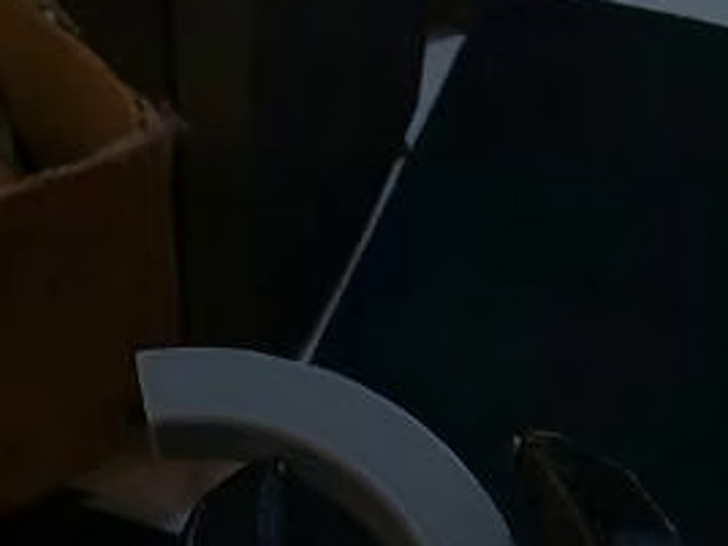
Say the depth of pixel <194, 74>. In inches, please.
27.3 in
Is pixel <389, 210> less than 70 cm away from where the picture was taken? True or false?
false
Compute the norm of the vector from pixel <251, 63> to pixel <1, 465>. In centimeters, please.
32.2 cm
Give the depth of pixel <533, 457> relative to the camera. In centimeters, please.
9.6 cm
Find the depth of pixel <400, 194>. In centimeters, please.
122.4 cm
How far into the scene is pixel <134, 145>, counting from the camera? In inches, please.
15.2 in
